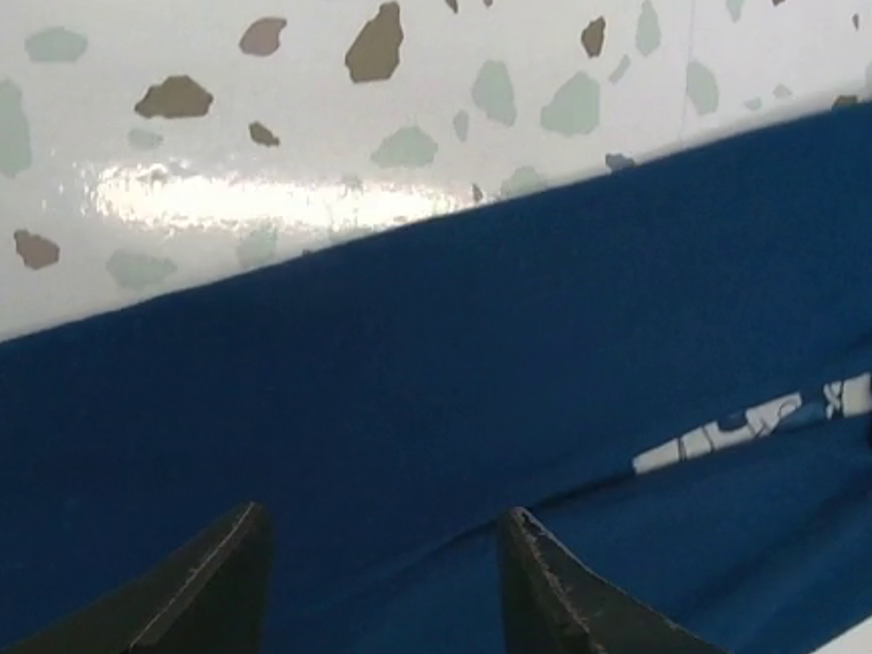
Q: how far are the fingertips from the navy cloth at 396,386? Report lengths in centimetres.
8.9
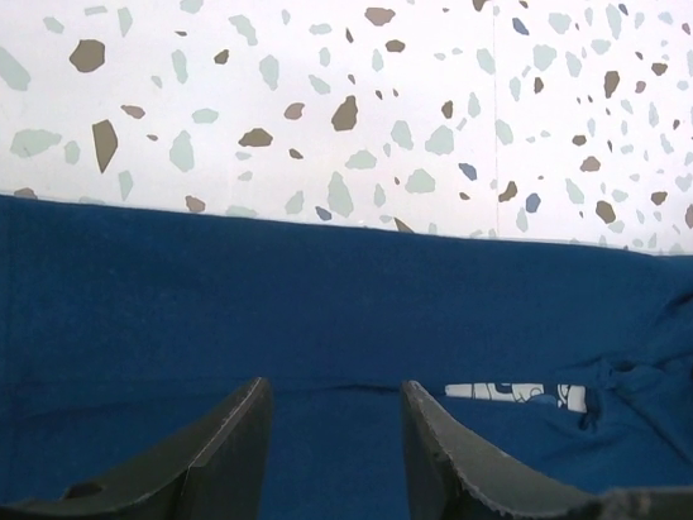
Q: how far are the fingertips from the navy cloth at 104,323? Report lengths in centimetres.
15.4
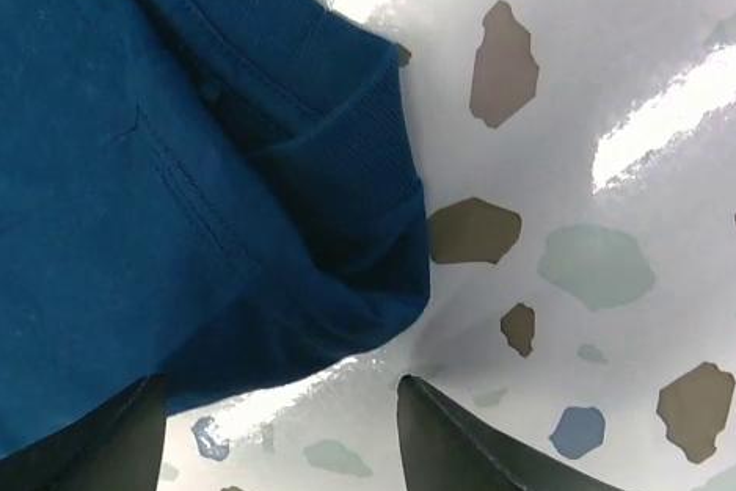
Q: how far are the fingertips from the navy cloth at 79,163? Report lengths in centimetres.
7.2
